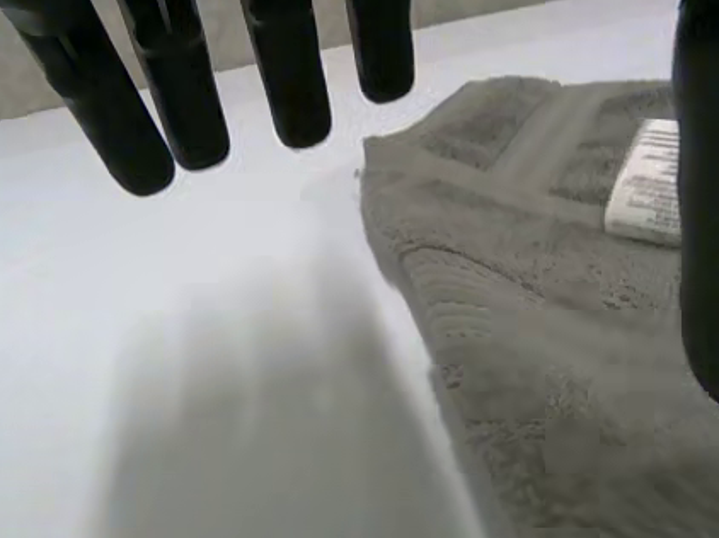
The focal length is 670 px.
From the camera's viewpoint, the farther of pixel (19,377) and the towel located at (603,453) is pixel (19,377).
